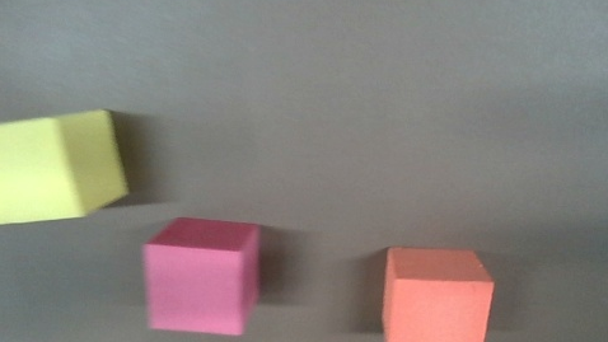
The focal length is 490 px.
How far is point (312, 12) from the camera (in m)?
0.31
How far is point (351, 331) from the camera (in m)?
0.39
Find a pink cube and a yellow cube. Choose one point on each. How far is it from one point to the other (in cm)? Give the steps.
Pink cube: pixel (200, 261), depth ~ 30.7 cm
Yellow cube: pixel (40, 169), depth ~ 29.0 cm
Difference in the image plane ~ 10.6 cm
Depth difference = 30.7 - 29.0 = 1.7 cm
Total distance = sqrt(difference in the image plane**2 + depth difference**2) = sqrt(10.6**2 + 1.7**2) = 10.7 cm
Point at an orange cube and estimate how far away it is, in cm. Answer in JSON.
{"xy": [438, 294], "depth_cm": 30.8}
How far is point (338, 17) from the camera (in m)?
0.31
